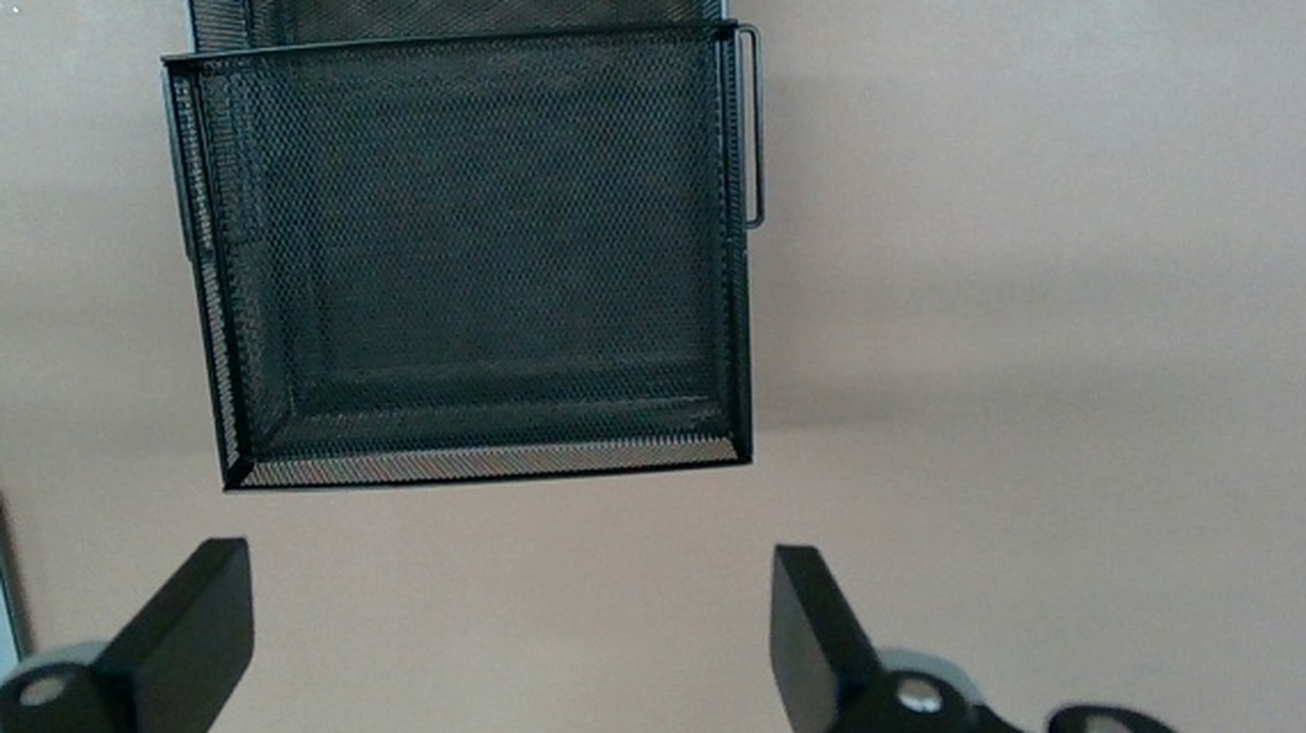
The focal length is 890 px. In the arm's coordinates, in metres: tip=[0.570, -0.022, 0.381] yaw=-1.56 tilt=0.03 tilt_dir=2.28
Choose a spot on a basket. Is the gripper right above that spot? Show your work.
Basket: at (459, 150)
Going straight down, the gripper lands at: (566, 260)
Offset right in the picture: about -0.062 m
Offset up in the picture: about 0.067 m
Picture right, in the arm's axes = (cos(yaw), sin(yaw)) = (cos(-1.56), sin(-1.56)) = (0.011, -1.000)
Picture up, in the arm's axes = (-sin(yaw), cos(yaw)) = (1.000, 0.011)
Move = offset right * picture right + offset up * picture up = -0.062 * (0.011, -1.000) + 0.067 * (1.000, 0.011) = (0.066, 0.063) m
Target = tip + move = (0.570, -0.022) + (0.066, 0.063) = (0.636, 0.041) m
Length of the move = sqrt(0.066^2 + 0.063^2) = 0.091 m
Lined up (within 0.02 m)? 0.091 >= 0.02, so no
